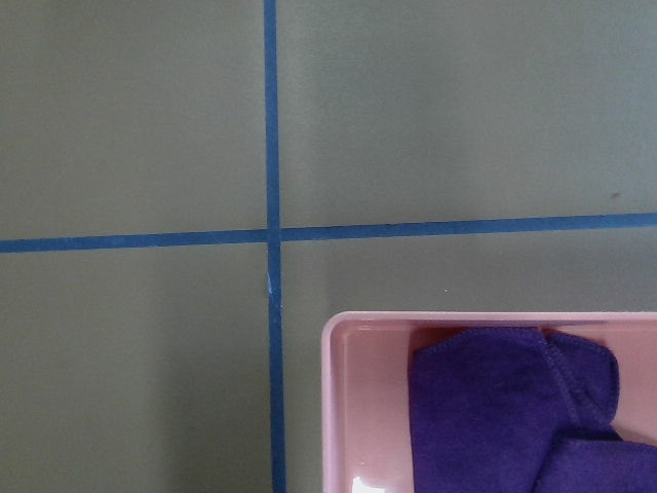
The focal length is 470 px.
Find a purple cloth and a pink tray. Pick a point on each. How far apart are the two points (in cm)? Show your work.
Purple cloth: at (494, 392), depth: about 32.8 cm
Pink tray: at (368, 346), depth: about 34.7 cm
Difference in the image plane: about 9.0 cm
Depth difference = 34.7 - 32.8 = 1.9 cm
Distance = sqrt(difference in the image plane^2 + depth difference^2) = sqrt(9.0^2 + 1.9^2) = 9.2 cm
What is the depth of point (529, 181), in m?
0.363
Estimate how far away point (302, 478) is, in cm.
33.9
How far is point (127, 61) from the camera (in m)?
0.391
